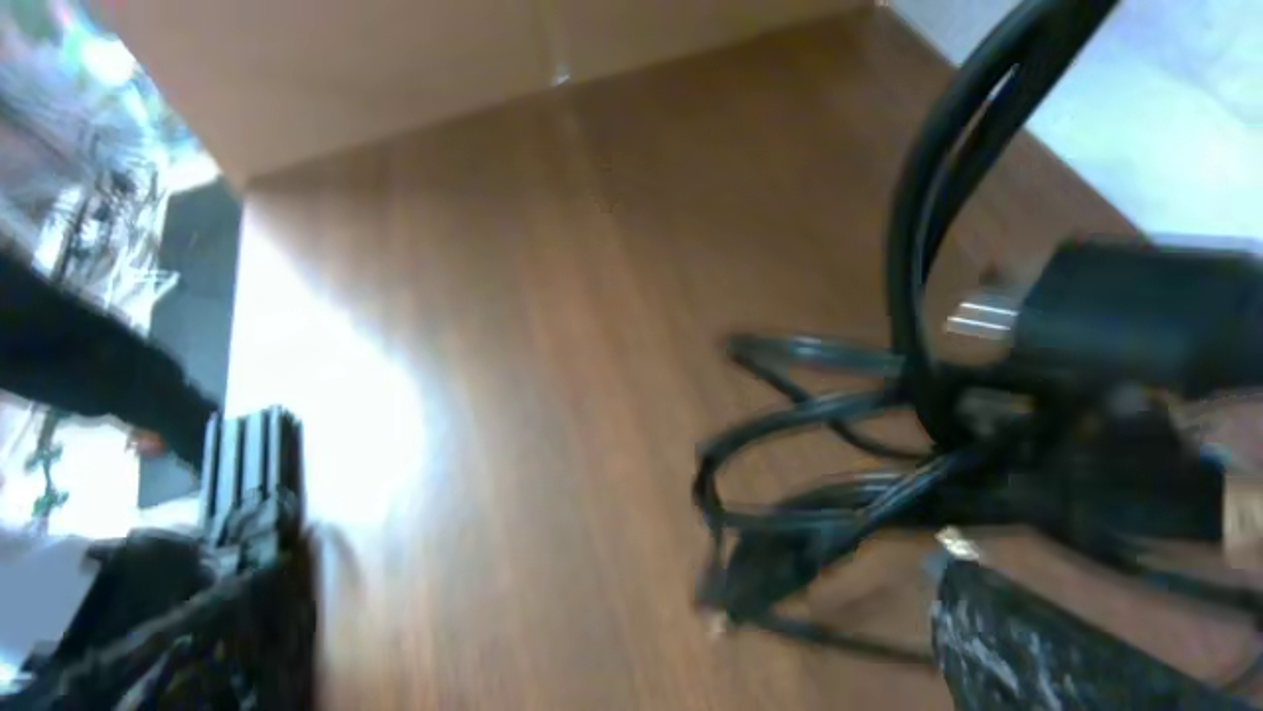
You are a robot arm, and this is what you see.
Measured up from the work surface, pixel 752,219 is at 0.0 cm.
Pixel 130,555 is 16.7 cm above the work surface.
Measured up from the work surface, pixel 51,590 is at 18.8 cm.
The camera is 44.1 cm above the work surface.
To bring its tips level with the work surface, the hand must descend 34.4 cm.
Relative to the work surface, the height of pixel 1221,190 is 6.8 cm.
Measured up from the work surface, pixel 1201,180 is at 6.4 cm.
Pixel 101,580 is 17.4 cm above the work surface.
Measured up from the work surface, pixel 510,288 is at 0.0 cm.
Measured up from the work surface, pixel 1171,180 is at 5.0 cm.
